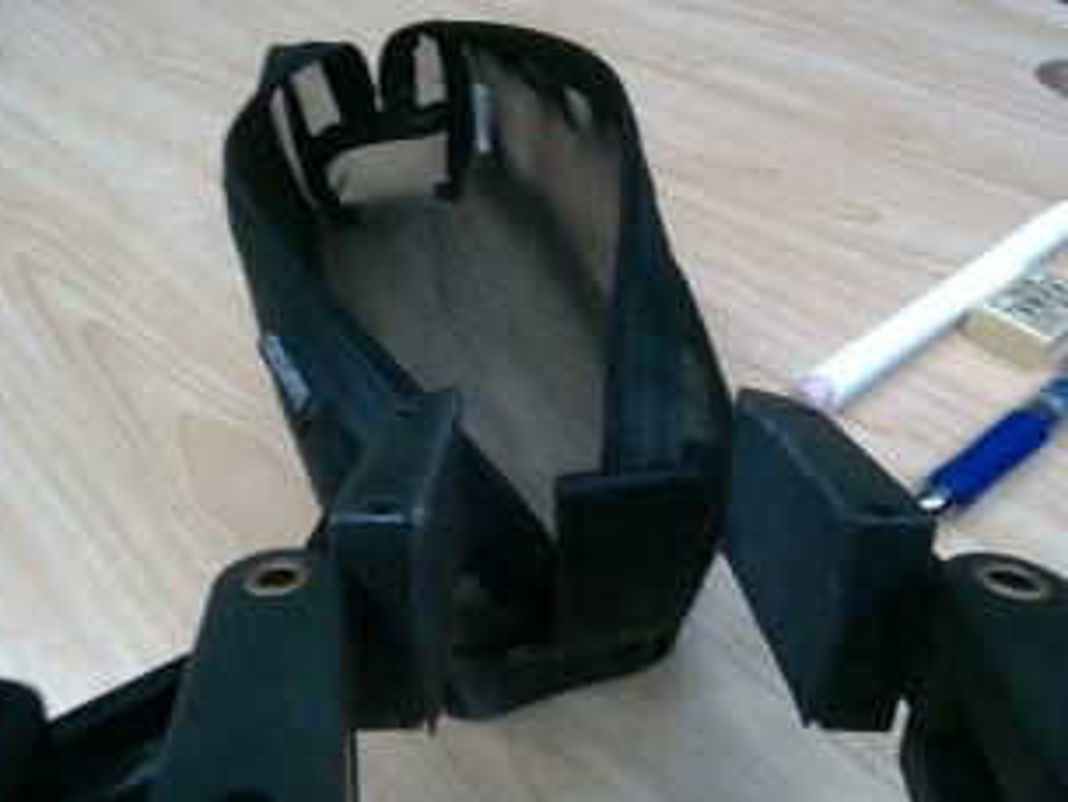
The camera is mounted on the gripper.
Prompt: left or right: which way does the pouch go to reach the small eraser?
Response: right

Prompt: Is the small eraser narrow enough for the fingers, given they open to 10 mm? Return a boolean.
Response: false

